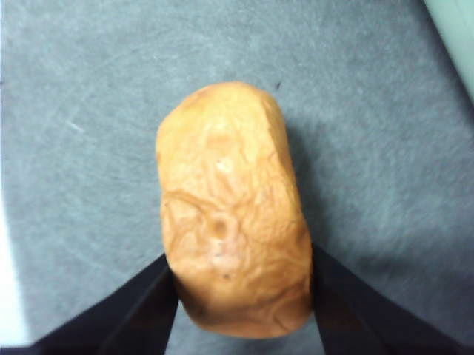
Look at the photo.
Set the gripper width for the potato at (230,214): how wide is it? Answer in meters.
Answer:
Approximately 0.04 m.
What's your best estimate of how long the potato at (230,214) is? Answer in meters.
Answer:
Around 0.08 m, longest side.
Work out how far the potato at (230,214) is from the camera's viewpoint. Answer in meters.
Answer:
0.09 m, roughly.
